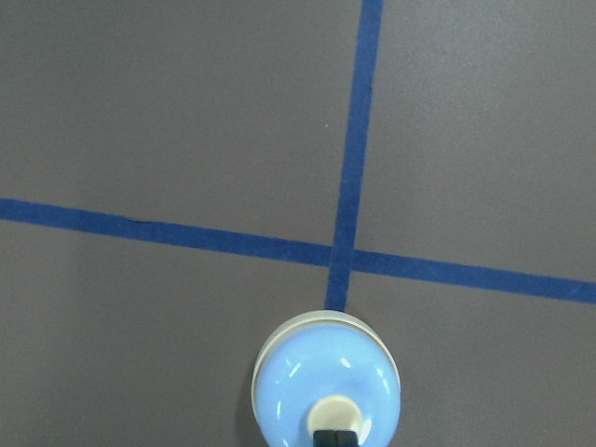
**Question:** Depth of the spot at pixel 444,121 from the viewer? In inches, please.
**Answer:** 8in

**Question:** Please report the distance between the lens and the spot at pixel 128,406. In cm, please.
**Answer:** 20cm

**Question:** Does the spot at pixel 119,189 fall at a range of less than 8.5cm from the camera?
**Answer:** no

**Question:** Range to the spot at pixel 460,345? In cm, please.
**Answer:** 20cm

